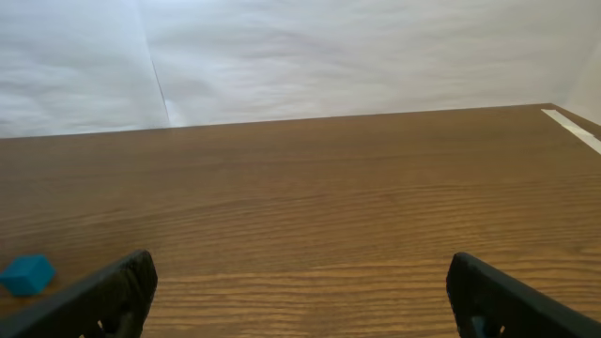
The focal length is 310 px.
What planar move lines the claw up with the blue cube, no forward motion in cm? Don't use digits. Twenty-six centimetres to the left, then fifteen centimetres down.
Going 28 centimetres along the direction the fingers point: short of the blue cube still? No.
